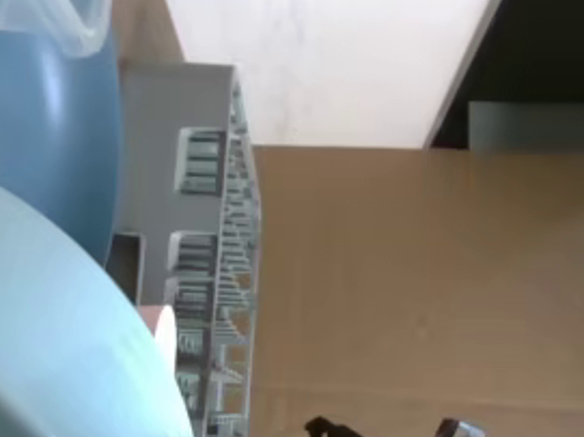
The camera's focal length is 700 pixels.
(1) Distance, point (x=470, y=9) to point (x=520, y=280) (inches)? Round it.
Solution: 19 inches
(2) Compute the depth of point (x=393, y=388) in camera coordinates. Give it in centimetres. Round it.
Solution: 110 centimetres
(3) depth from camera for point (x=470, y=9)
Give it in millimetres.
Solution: 816 millimetres
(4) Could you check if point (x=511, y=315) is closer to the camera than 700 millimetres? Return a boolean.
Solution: false
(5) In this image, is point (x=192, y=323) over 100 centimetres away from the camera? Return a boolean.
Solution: false
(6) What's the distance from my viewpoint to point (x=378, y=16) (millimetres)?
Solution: 826 millimetres
